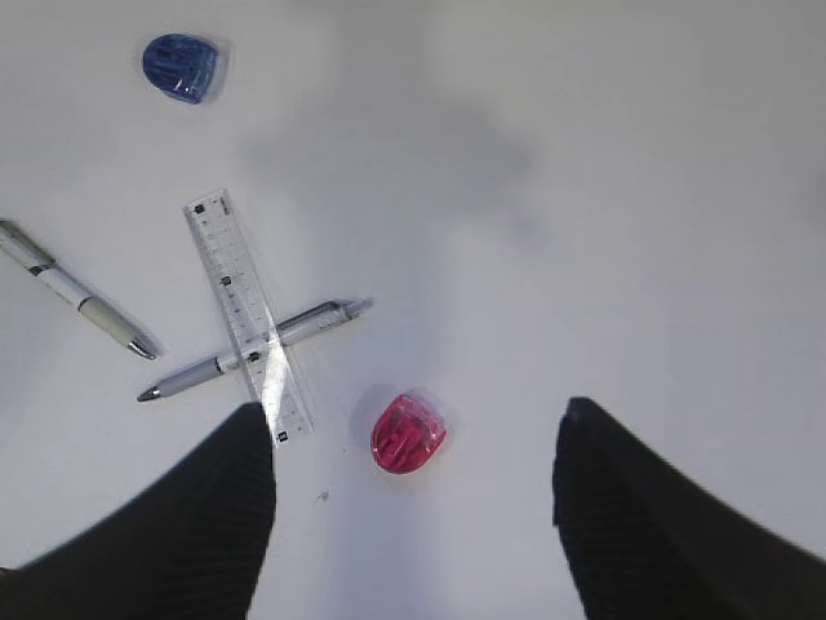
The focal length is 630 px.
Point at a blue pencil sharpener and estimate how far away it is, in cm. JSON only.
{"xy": [182, 67], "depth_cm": 38.7}
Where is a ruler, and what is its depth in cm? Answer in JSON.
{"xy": [245, 311], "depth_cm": 38.7}
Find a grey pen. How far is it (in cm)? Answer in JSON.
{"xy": [251, 351], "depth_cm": 38.2}
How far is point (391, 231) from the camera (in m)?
0.386
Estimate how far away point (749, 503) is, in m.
0.359
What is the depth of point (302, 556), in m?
0.379
